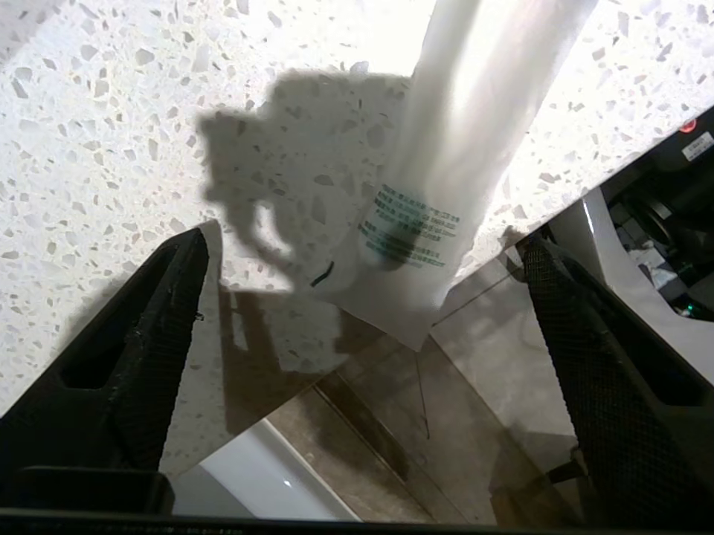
Determine the additional camera distance of pixel (204, 59) over pixel (622, 325).
3.4 centimetres more distance.
Work out how far pixel (227, 240) is from pixel (583, 298).
Roughly 9.7 centimetres in a straight line.
What distance separates pixel (583, 298) from the camera?
That's 10.5 centimetres.
Quick one: depth of pixel (227, 240)?
It's roughly 14.6 centimetres from the lens.
If you measured from the camera, how much farther would pixel (442, 29) be than pixel (695, 450)?
Pixel (442, 29) sits 5.4 centimetres further back.
